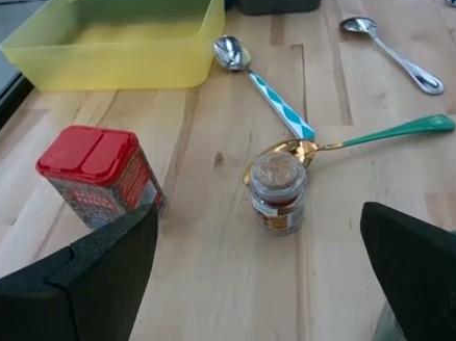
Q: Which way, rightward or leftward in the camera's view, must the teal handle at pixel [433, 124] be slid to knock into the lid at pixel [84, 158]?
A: leftward
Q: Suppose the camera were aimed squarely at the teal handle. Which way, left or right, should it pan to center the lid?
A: left
